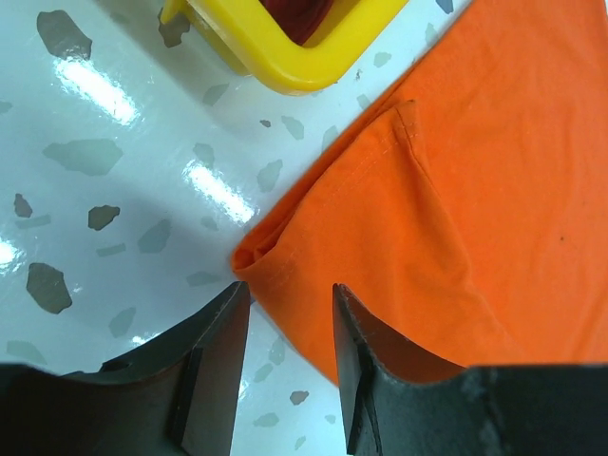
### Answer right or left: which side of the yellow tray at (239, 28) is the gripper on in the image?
right

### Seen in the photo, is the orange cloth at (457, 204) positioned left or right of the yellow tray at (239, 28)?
right

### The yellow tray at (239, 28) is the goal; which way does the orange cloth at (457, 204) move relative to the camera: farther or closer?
closer

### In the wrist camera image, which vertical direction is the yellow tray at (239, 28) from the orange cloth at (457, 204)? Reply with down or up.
up

